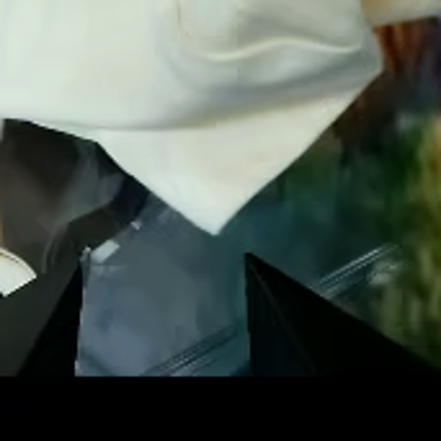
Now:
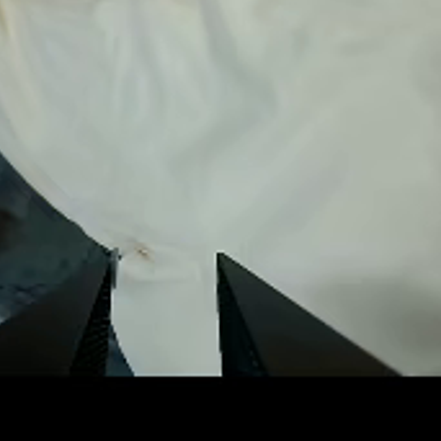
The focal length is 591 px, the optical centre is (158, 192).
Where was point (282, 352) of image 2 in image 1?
on the gripper
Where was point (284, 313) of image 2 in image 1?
on the gripper
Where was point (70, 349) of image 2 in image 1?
on the gripper
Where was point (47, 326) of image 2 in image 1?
on the gripper
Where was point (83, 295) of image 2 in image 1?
on the gripper
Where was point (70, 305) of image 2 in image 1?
on the gripper
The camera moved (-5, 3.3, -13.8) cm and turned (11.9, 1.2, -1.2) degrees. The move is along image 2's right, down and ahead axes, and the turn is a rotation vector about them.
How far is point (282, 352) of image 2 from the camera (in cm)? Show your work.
Match in image 1: it moves with the camera, so can't triangulate
Depth by eye ~ 13.0 cm
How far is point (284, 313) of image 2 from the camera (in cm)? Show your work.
Match in image 1: it moves with the camera, so can't triangulate
Depth by eye ~ 15.0 cm
